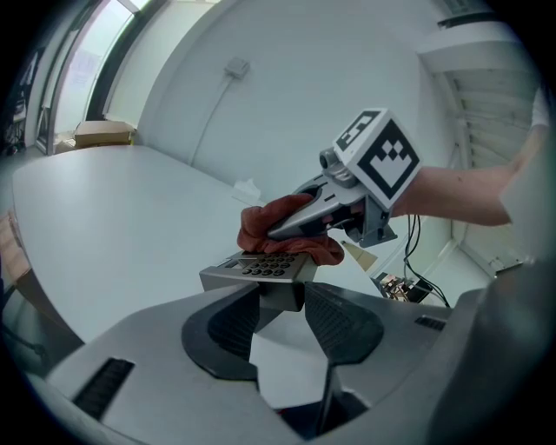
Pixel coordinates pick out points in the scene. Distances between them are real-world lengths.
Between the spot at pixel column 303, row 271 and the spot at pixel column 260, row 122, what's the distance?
24.8 inches
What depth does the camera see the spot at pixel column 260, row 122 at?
19.6 inches
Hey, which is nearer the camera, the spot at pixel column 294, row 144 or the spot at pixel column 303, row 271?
the spot at pixel column 303, row 271
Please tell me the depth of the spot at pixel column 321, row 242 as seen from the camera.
6.3 inches
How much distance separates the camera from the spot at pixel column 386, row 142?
3.0 inches
